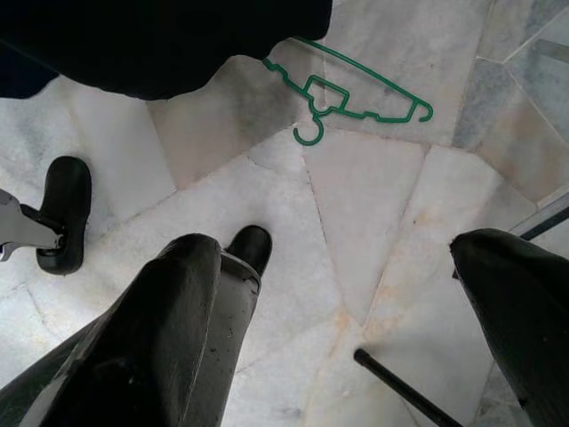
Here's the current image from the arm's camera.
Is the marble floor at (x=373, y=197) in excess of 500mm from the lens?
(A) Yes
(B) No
(A)
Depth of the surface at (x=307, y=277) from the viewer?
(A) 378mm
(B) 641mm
(B)
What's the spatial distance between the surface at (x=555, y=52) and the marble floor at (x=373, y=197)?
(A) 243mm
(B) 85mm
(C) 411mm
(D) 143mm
(C)
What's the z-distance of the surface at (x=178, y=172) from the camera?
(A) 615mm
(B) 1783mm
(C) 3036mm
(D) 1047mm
(A)
